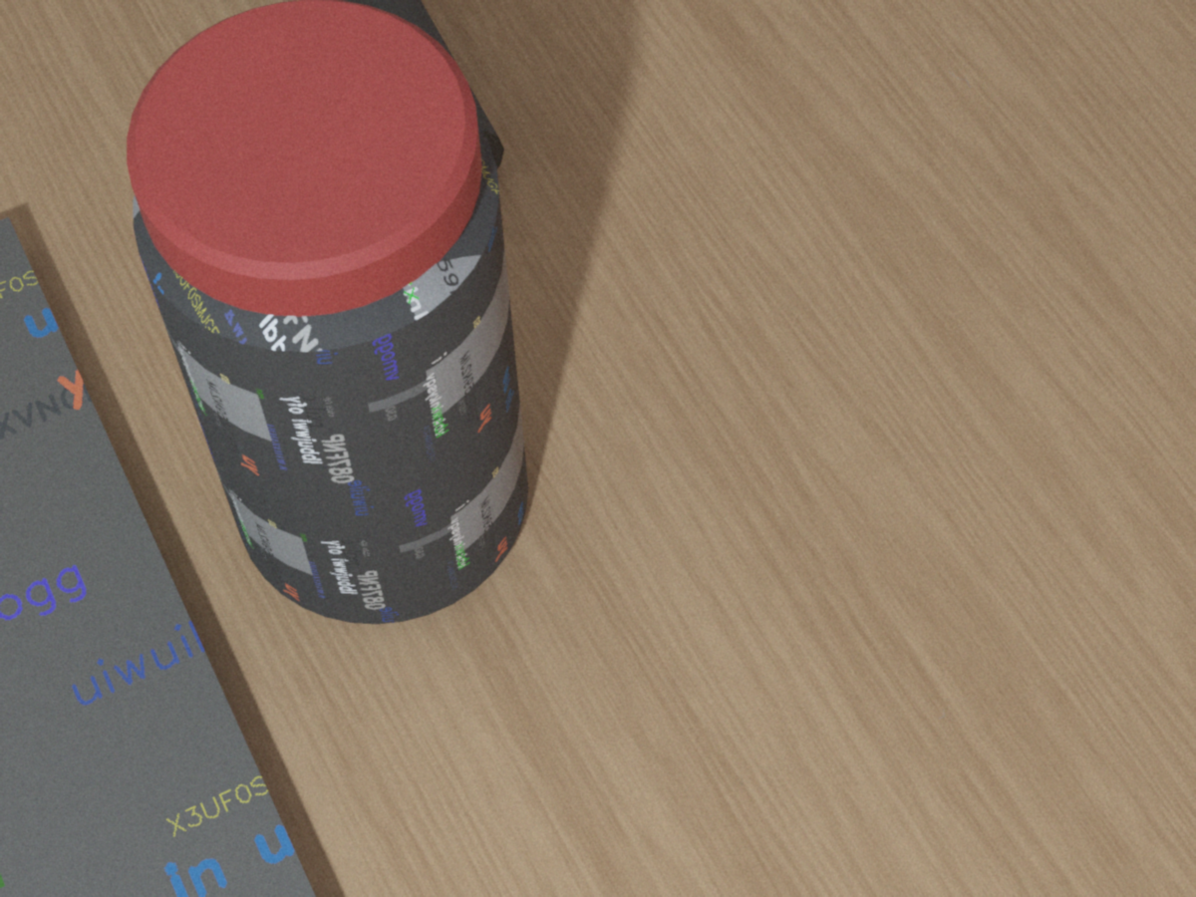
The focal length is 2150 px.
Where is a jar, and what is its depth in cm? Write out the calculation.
Location: (337, 301)
Edge pixels: (180, 367), (504, 254)
Size in pixels = √((504 − 180)² + (367 − 254)²) = 343 px
Physical size ≈ 6.3 cm
Depth = focal length × physical size ÷ size in pixels = 2150 × 6.3 ÷ 343 = 39.5 cm
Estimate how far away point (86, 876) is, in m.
0.429
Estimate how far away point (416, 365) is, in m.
0.381
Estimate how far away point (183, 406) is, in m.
0.499
